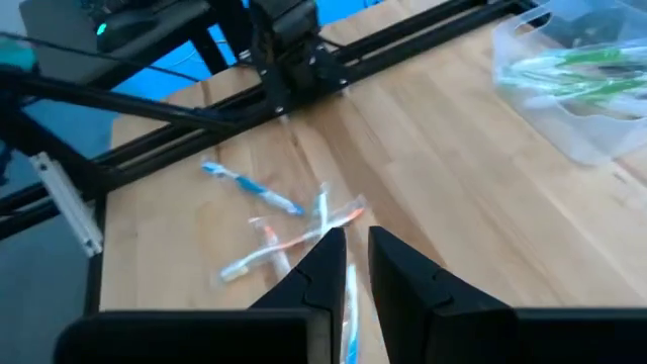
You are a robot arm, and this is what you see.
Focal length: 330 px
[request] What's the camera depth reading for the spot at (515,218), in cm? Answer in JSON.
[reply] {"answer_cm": 35.2}
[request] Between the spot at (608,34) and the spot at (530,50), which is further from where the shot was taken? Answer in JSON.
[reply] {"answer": "spot at (530,50)"}
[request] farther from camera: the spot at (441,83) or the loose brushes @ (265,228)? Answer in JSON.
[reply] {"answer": "spot at (441,83)"}
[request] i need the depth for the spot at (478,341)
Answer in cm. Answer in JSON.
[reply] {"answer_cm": 4.2}
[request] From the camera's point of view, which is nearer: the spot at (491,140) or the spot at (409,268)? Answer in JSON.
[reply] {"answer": "spot at (409,268)"}
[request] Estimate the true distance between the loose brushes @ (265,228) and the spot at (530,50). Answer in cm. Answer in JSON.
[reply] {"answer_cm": 45.6}
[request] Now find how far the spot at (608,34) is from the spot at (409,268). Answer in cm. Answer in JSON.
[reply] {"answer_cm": 51.8}
